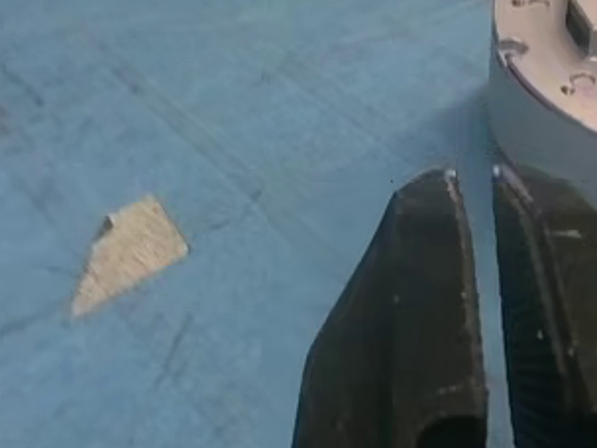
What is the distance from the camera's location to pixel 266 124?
213 mm

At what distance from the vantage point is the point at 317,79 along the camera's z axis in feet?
0.744

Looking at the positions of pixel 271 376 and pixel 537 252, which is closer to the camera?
pixel 537 252

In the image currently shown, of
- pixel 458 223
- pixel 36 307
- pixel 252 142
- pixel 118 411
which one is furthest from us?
pixel 252 142

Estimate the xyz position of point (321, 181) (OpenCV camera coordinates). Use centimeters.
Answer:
(0.6, -1.1, 19.4)

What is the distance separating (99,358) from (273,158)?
0.225ft

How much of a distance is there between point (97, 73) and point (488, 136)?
11.8 centimetres

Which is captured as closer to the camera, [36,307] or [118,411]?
[118,411]

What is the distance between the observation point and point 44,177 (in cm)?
20.4

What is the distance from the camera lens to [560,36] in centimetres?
16.6

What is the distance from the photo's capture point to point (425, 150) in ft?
0.654

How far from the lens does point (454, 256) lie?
0.074 metres

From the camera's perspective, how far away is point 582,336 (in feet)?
0.214

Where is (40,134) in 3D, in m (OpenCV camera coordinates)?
(-0.069, -0.025, 0.218)

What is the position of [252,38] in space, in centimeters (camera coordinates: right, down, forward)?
(-1.4, -5.9, 24.6)

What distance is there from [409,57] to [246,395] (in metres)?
0.123

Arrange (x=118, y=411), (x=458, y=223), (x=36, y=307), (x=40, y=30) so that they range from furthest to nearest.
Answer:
(x=40, y=30) > (x=36, y=307) > (x=118, y=411) > (x=458, y=223)

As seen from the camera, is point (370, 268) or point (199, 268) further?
point (199, 268)

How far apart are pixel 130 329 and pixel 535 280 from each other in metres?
0.109

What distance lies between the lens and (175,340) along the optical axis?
162 millimetres

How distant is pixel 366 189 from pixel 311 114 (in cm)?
3.5

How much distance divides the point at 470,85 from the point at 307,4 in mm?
72

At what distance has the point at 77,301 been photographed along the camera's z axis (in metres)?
0.172
